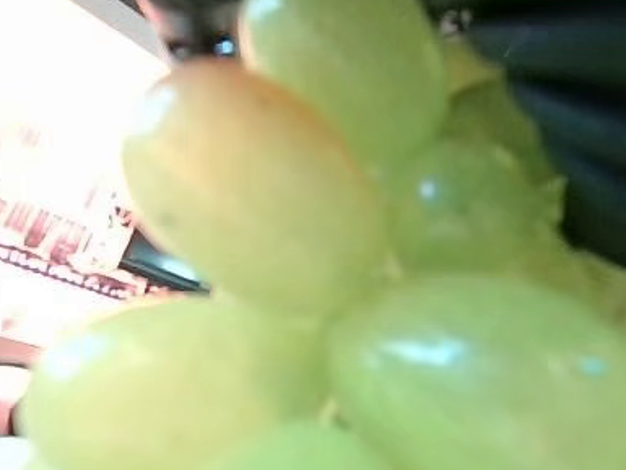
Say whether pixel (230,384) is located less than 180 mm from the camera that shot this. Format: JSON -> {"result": true}
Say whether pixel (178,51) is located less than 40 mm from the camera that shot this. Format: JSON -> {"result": false}
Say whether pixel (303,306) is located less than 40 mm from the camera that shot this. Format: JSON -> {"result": false}
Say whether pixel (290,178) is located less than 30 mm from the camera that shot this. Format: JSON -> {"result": false}
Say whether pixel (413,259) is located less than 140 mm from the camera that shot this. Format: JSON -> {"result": true}
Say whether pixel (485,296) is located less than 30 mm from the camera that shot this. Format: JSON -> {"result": false}
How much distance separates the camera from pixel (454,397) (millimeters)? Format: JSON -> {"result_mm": 58}
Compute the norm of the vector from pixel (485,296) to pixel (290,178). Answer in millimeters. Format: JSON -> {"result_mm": 27}
